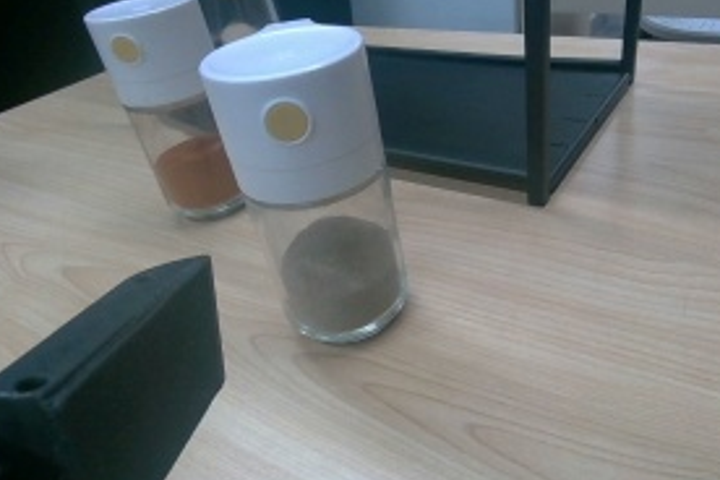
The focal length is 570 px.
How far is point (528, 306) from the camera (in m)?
0.31
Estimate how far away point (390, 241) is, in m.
0.28
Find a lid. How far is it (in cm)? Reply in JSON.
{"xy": [150, 32], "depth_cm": 32.9}
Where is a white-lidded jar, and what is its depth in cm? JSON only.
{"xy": [288, 76], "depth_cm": 21.2}
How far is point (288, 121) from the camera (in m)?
0.22
